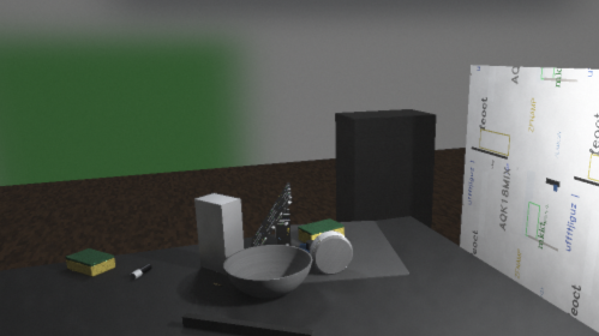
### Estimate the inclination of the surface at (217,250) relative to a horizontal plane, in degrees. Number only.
90

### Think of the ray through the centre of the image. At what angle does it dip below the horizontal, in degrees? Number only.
13

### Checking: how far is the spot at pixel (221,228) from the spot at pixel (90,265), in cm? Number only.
28.1

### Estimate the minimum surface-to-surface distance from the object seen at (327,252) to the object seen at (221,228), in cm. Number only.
14.5

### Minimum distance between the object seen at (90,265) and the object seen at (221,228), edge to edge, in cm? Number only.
18.2

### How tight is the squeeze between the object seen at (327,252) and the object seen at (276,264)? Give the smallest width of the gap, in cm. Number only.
1.5

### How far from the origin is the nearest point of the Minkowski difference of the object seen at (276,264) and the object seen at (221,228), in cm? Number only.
3.8

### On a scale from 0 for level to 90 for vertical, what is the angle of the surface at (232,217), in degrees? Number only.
90

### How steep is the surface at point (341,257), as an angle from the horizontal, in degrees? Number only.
90

